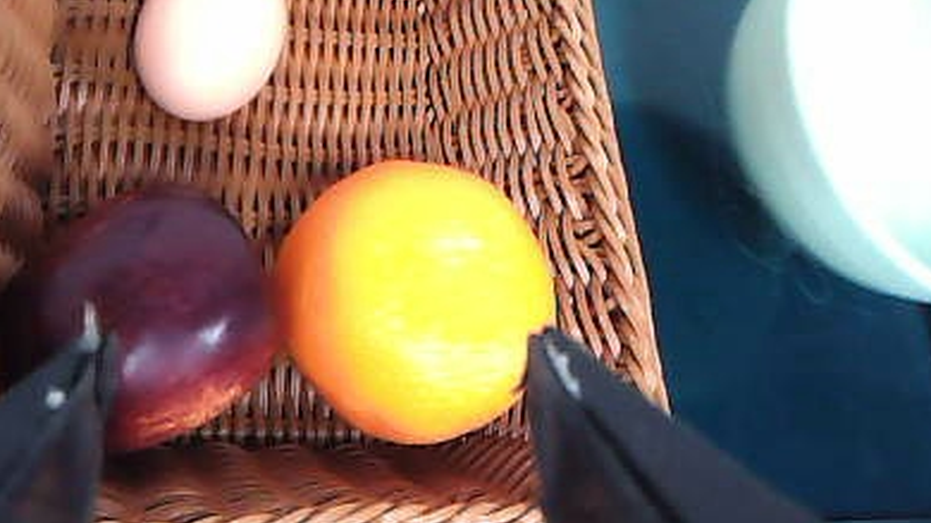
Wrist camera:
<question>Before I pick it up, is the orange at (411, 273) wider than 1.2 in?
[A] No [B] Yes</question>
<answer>B</answer>
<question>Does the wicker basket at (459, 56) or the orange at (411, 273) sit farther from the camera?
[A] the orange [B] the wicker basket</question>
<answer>B</answer>
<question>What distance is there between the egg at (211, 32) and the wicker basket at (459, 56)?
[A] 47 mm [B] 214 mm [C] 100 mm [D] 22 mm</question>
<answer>C</answer>
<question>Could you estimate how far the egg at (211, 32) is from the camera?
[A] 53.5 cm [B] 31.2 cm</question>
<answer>B</answer>
